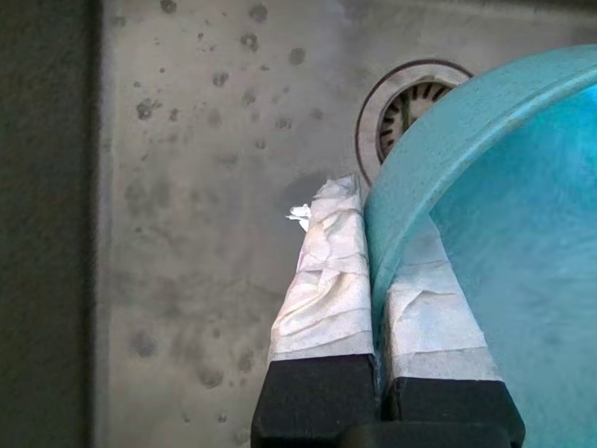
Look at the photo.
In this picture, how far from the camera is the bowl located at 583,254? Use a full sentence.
The camera is separated from the bowl located at 583,254 by 177mm.
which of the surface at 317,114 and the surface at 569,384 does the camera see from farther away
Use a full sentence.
Of the two, the surface at 317,114 and the surface at 569,384, the farther is the surface at 317,114.
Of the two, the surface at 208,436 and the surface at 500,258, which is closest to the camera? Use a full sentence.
Out of the surface at 208,436 and the surface at 500,258, closest to the camera is the surface at 500,258.
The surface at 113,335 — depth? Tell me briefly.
Measured from the camera, the surface at 113,335 is 346mm away.
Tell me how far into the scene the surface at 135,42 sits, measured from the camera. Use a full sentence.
From the viewpoint of this photo, the surface at 135,42 is 327mm away.
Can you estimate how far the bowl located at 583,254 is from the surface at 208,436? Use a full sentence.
The estimated distance from the bowl located at 583,254 to the surface at 208,436 is 293mm.
